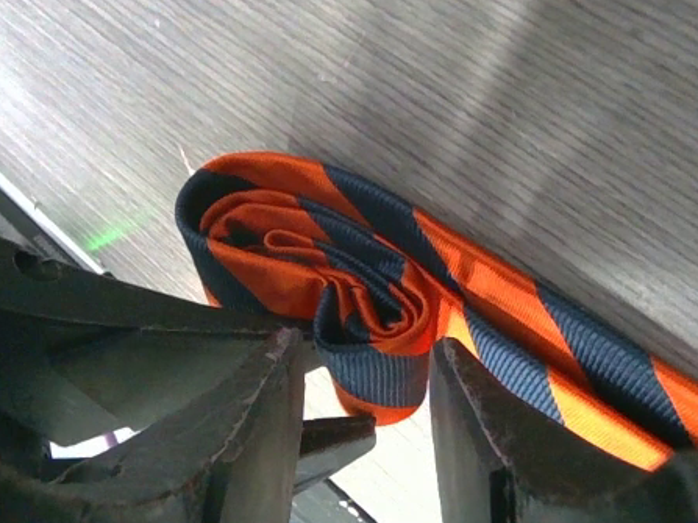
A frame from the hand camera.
Is the loose roll @ (317, 261) more than 40 centimetres from where the picture was taken? Answer yes or no. Answer: no
From this vantage point, how far off is point (32, 311)? Roughly is fine. Write numbers in words. Answer: thirteen centimetres
Estimate the real-world distance between point (291, 150) and the loose roll @ (317, 261). Roughly is fine. Write numbers in words. Answer: three centimetres
How far is it from point (135, 71) over to point (149, 350)? Roughly is fine. Write numbers in words. Answer: eleven centimetres
distance camera point (24, 278)
Roughly is fine. Write numbers in words. Answer: thirteen centimetres
